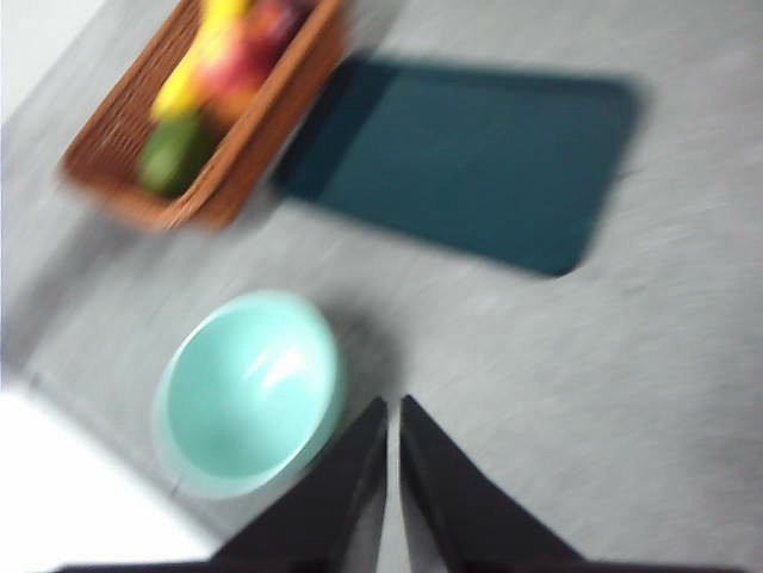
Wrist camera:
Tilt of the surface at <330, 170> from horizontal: 0 deg
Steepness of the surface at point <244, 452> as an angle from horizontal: 53 deg
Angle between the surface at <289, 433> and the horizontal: 14 deg
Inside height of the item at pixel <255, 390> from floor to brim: 55 millimeters
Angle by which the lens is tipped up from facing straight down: 34 deg
